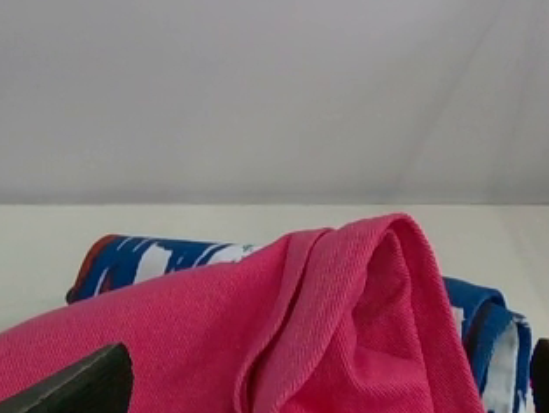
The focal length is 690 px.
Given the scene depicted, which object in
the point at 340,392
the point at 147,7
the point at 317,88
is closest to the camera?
the point at 340,392

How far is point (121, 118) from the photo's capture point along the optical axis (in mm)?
714

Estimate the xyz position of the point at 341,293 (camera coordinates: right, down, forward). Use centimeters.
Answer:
(2.5, 3.2, 24.6)

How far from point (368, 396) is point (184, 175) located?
21.31 inches

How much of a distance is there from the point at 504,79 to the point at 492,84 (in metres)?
0.014

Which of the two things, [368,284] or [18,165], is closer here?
[368,284]

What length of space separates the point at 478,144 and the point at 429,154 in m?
0.058

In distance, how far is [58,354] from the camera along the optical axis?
29.4 cm

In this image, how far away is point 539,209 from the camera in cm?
80.9

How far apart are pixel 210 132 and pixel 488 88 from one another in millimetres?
301

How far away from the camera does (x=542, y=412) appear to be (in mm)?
133

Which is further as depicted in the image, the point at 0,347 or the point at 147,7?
the point at 147,7

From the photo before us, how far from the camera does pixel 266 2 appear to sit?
658mm

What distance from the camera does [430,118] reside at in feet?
2.464

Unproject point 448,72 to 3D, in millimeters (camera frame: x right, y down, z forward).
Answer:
(183, -139, 719)

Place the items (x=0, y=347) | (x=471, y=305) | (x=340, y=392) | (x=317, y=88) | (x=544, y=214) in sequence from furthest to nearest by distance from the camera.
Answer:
(x=544, y=214) → (x=317, y=88) → (x=0, y=347) → (x=471, y=305) → (x=340, y=392)

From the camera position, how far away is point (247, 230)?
0.739 m

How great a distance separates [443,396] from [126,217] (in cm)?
53.6

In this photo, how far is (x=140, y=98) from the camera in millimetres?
704

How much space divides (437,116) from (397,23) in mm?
120

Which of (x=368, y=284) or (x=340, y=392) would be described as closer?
(x=340, y=392)

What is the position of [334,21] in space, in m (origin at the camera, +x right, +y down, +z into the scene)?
(0.059, -0.176, 0.675)

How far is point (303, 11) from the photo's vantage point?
666mm
